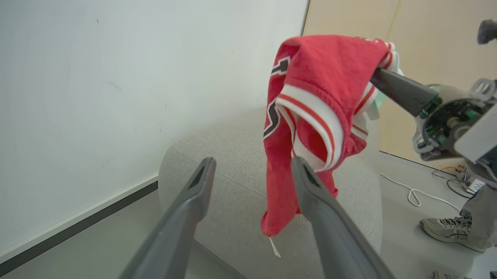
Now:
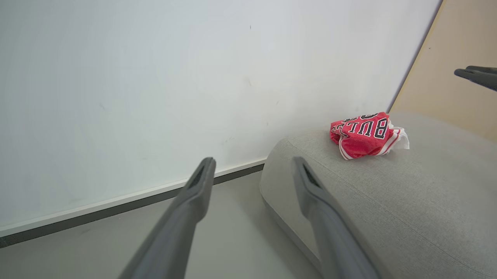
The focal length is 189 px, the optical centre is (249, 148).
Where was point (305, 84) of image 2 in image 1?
[194, 83]
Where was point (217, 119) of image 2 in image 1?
[84, 138]
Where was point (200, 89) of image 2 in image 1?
[42, 104]
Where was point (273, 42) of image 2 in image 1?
[139, 38]
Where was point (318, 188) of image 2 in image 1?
on the gripper
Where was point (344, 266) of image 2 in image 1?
on the gripper
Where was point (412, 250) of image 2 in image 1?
[299, 234]
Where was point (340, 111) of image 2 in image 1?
[240, 106]
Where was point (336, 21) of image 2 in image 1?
[210, 15]
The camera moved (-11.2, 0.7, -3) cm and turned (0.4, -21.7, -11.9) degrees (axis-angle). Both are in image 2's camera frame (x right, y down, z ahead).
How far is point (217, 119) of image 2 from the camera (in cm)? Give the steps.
In image 1: (84, 138)
Lens distortion: too large to triangulate
Estimated depth ~ 65.7 cm
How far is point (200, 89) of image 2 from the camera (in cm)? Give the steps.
In image 1: (42, 104)
Lens distortion: too large to triangulate
Estimated depth ~ 57.1 cm
